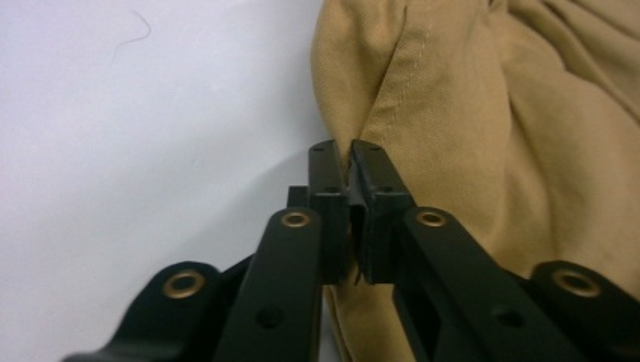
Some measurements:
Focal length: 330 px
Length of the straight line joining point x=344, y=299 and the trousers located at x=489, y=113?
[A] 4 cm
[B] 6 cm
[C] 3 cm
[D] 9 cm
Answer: [D]
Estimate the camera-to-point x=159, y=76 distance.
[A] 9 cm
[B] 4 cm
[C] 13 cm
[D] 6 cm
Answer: [C]
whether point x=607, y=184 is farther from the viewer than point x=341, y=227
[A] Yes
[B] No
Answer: [A]
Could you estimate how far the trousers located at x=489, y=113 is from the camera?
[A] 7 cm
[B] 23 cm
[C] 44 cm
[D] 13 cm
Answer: [D]
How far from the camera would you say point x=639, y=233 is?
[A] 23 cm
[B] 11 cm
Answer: [B]
